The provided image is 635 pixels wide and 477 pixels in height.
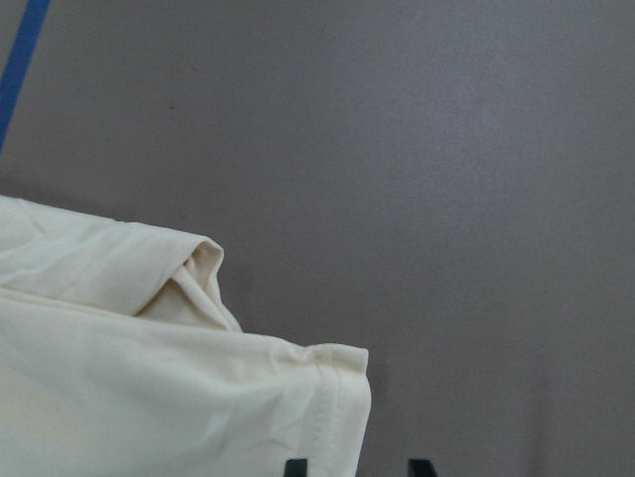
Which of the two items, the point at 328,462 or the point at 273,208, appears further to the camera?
the point at 273,208

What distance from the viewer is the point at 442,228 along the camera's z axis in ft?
0.67

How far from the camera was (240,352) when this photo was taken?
0.17 meters

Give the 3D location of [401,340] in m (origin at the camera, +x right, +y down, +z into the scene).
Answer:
(0.035, 0.044, 0.197)

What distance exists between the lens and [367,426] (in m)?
0.19

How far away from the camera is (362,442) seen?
0.625 feet

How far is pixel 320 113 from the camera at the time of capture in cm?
21.2

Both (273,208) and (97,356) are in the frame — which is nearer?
(97,356)

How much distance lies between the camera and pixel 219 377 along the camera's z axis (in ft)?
0.57

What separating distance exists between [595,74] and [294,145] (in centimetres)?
14.7

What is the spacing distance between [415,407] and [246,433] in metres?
0.07

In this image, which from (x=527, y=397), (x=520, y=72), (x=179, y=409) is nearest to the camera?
(x=179, y=409)

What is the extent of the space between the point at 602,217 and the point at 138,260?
202mm

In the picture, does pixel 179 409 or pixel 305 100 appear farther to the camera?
pixel 305 100

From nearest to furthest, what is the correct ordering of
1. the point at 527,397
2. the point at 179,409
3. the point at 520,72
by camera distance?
the point at 179,409, the point at 527,397, the point at 520,72

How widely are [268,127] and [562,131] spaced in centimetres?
13.6

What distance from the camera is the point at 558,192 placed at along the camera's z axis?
0.21 metres

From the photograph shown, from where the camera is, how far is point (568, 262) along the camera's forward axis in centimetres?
20.4

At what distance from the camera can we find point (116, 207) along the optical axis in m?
0.20

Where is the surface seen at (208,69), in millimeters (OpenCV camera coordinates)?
(-51, -78, 214)

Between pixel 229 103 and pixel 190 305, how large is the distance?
93 millimetres

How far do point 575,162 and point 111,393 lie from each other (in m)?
0.22

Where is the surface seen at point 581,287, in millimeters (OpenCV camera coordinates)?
(116, 22, 202)
